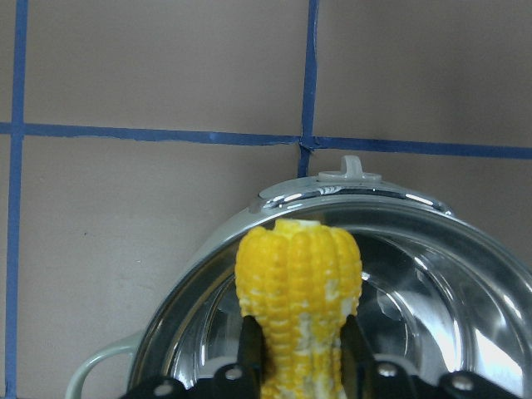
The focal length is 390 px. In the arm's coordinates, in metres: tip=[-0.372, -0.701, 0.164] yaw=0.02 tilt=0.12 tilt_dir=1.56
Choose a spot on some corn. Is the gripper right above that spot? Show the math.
Corn: at (299, 275)
Where the gripper would land: (298, 339)
Offset right in the image: about 0.001 m
Offset up in the image: about 0.029 m
Image right, in the arm's axes = (cos(yaw), sin(yaw)) = (cos(0.02), sin(0.02)) = (1.000, 0.020)
Image up, in the arm's axes = (-sin(yaw), cos(yaw)) = (-0.020, 1.000)
Move = offset right * image right + offset up * image up = 0.001 * (1.000, 0.020) + 0.029 * (-0.020, 1.000) = (0.000, 0.029) m
New position = tip + move = (-0.372, -0.701) + (0.000, 0.029) = (-0.372, -0.672) m
Distance to move = sqrt(0.000^2 + 0.029^2) = 0.029 m
Lined up (within 0.02 m)? 0.029 >= 0.02, so no
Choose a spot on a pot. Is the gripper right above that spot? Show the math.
Pot: at (349, 195)
Where the gripper would land: (298, 339)
Offset right in the image: about 0.030 m
Offset up in the image: about 0.059 m
Image right, in the arm's axes = (cos(yaw), sin(yaw)) = (cos(0.02), sin(0.02)) = (1.000, 0.020)
Image up, in the arm's axes = (-sin(yaw), cos(yaw)) = (-0.020, 1.000)
Move = offset right * image right + offset up * image up = 0.030 * (1.000, 0.020) + 0.059 * (-0.020, 1.000) = (0.029, 0.060) m
New position = tip + move = (-0.372, -0.701) + (0.029, 0.060) = (-0.343, -0.641) m
Distance to move = sqrt(0.029^2 + 0.060^2) = 0.067 m
Lined up (within 0.02 m)? 0.067 >= 0.02, so no
